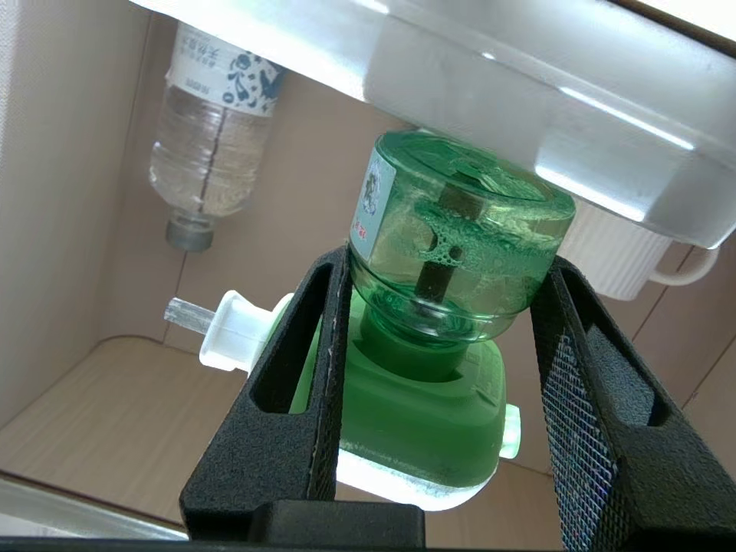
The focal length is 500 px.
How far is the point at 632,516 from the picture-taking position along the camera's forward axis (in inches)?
2.53

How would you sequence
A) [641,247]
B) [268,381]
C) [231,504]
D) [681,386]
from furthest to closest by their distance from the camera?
[681,386] > [641,247] > [268,381] > [231,504]

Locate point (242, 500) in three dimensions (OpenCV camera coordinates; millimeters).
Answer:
(-17, 30, 68)

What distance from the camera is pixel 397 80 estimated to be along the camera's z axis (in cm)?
9.0

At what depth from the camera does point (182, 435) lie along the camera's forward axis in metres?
0.37

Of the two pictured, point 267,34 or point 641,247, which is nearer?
point 267,34

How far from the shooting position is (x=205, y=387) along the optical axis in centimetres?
42.5

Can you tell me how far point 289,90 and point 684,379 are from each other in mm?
371

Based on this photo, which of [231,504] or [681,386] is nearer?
[231,504]

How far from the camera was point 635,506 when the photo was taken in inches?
2.56

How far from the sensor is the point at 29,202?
10.35 inches

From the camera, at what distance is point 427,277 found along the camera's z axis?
0.10 m

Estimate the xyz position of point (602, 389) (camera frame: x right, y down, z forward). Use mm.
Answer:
(40, 19, 82)

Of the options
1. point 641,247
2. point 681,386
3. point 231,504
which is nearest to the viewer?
point 231,504

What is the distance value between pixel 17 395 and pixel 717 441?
460mm

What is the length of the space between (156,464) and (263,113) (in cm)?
24.1

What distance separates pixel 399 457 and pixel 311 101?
300mm

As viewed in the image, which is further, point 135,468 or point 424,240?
point 135,468

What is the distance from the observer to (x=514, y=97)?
0.08 meters

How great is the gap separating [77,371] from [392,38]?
39.5 centimetres

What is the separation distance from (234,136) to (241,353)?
22.8 centimetres

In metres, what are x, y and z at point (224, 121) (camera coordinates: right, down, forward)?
(-0.087, -0.094, 0.310)

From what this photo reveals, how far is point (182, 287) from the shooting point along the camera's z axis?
1.388 feet
